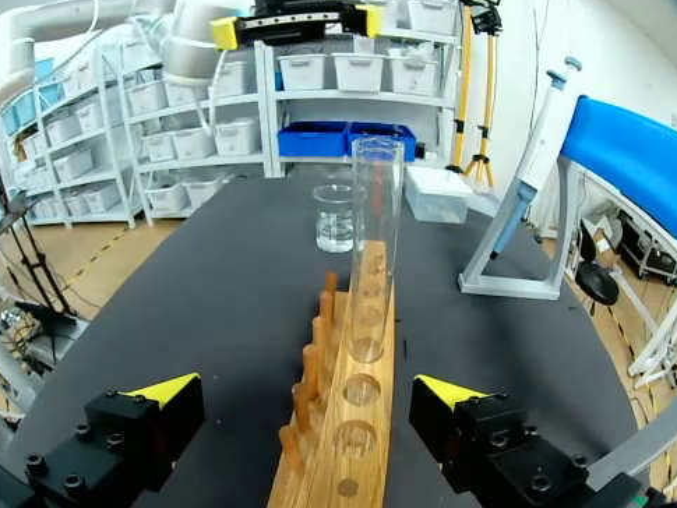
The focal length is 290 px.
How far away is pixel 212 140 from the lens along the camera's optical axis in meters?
1.859

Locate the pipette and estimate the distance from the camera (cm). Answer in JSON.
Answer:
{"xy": [526, 159], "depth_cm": 22.8}

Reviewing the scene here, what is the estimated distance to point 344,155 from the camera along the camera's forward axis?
69.25 inches

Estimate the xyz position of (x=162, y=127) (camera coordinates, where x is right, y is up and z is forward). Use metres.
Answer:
(-1.560, 1.196, 2.164)

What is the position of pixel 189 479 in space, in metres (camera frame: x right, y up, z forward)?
(-0.110, -0.172, 0.154)

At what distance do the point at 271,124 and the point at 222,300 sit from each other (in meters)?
1.637

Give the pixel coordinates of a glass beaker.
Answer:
(338, 217)

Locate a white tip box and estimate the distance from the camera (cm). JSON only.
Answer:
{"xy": [441, 191], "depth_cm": 48.8}

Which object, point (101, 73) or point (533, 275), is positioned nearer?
point (533, 275)

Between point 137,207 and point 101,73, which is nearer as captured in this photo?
point 101,73

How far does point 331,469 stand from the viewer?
4.36 inches

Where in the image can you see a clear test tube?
[376, 229]

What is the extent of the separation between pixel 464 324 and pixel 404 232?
212 mm

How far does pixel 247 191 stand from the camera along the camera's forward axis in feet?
2.128

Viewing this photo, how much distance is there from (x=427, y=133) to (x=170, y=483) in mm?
2440

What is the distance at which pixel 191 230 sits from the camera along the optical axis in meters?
0.489

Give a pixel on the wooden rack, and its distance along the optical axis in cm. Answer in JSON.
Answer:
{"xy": [345, 426], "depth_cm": 13.2}

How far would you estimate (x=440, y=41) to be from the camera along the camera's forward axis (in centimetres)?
130.4

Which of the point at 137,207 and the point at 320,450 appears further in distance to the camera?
the point at 137,207

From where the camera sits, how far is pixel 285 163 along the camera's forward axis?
6.655ft

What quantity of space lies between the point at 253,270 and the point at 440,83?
2081mm

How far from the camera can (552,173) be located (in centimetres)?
207.3
